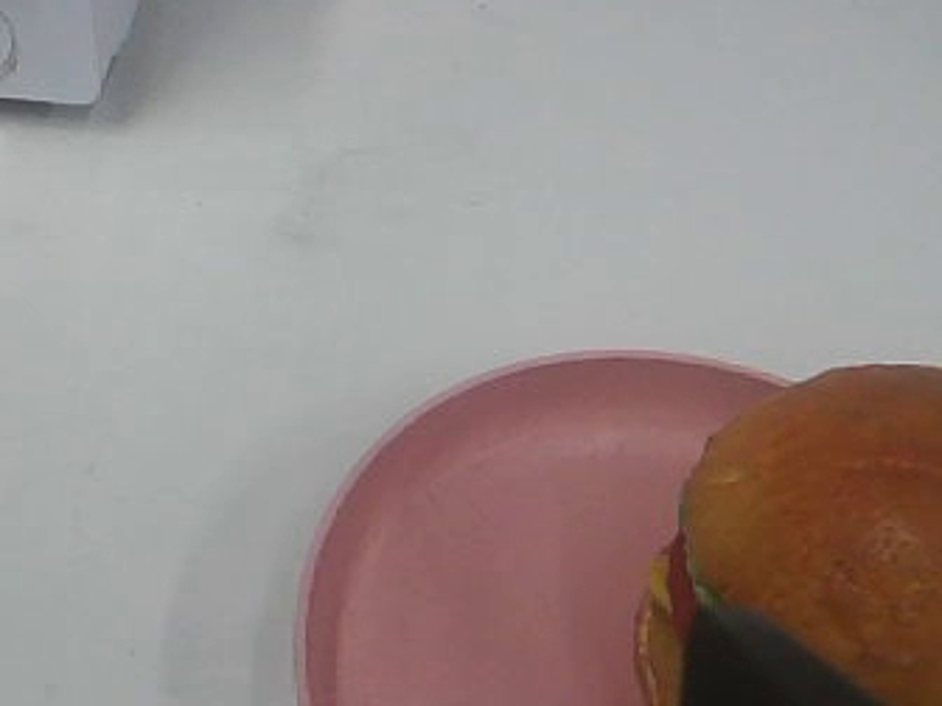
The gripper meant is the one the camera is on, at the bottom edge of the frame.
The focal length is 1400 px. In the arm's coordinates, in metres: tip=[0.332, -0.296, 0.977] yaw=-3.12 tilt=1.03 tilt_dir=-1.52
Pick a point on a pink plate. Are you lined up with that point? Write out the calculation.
Pink plate: pixel (475, 645)
Going straight down, the gripper lands: below the image
Error right in the image ≈ 0.046 m
Error up in the image ≈ 0.122 m
Image right, in the arm's axes = (cos(yaw), sin(yaw)) = (cos(-3.12), sin(-3.12)) = (-1.000, -0.022)
Image up, in the arm's axes = (-sin(yaw), cos(yaw)) = (0.022, -1.000)
Move = error right · image right + error up · image up = 0.046 · (-1.000, -0.022) + 0.122 · (0.022, -1.000) = (-0.043, -0.123) m
Target = tip + move = (0.332, -0.296) + (-0.043, -0.123) = (0.289, -0.419) m
Length of the move = √((-0.043)² + (-0.123)²) = 0.130 m
Lined up (within 0.02 m)? 0.130 ≥ 0.02, so no
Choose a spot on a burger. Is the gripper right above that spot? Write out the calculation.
Burger: pixel (923, 561)
Going straight down, the gripper lands: below the image
Error right in the image ≈ 0.119 m
Error up in the image ≈ 0.083 m
Image right, in the arm's axes = (cos(yaw), sin(yaw)) = (cos(-3.12), sin(-3.12)) = (-1.000, -0.022)
Image up, in the arm's axes = (-sin(yaw), cos(yaw)) = (0.022, -1.000)
Move = error right · image right + error up · image up = 0.119 · (-1.000, -0.022) + 0.083 · (0.022, -1.000) = (-0.117, -0.086) m
Target = tip + move = (0.332, -0.296) + (-0.117, -0.086) = (0.215, -0.382) m
Length of the move = √((-0.117)² + (-0.086)²) = 0.145 m
Lined up (within 0.02 m)? 0.145 ≥ 0.02, so no
